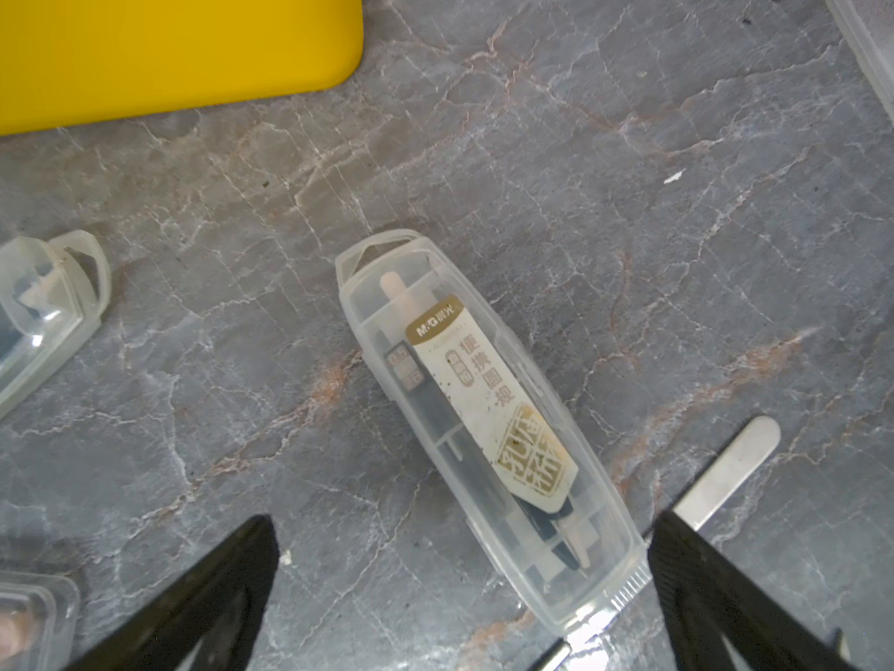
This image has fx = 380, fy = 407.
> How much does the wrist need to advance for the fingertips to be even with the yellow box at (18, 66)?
88 millimeters more.
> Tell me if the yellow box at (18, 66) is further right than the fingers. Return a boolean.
False
